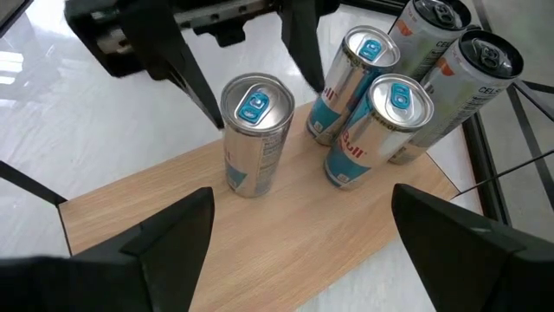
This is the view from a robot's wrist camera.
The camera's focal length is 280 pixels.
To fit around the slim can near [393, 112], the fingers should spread 4.8 cm.
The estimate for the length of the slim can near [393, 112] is 12.9 cm.
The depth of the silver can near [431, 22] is 24.5 cm.
